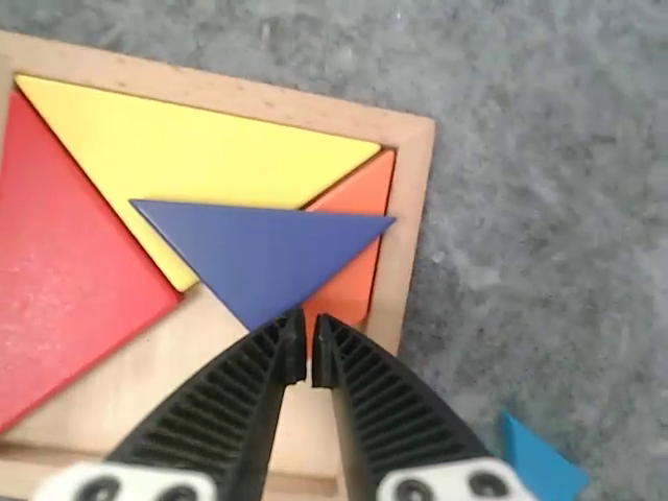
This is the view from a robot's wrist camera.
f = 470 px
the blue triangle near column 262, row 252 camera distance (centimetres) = 12.6
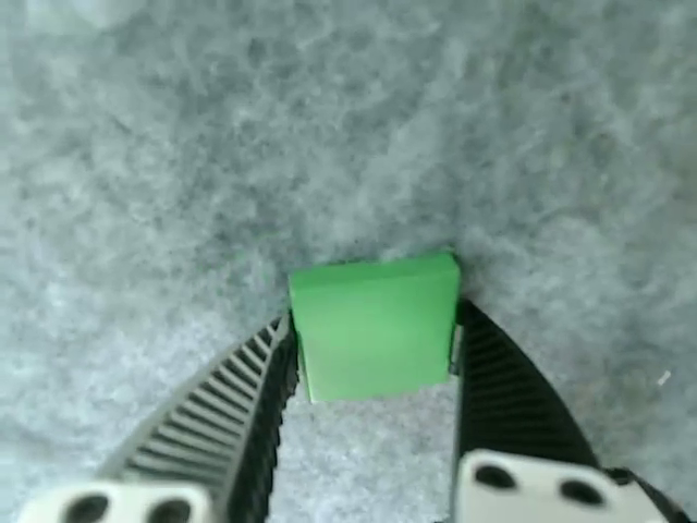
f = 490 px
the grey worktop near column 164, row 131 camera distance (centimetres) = 8.8
